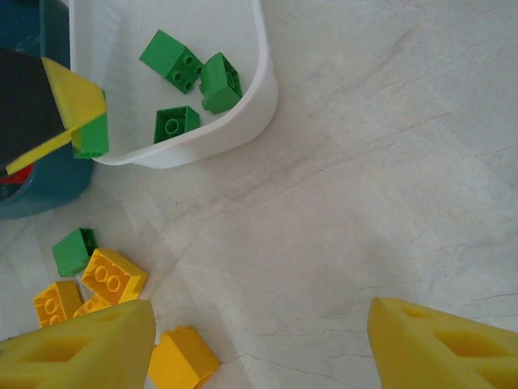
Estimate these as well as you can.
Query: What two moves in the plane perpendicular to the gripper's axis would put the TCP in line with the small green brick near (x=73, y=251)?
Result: left: 0.170 m, then down: 0.103 m
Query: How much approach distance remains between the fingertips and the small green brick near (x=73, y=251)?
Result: 0.170 m
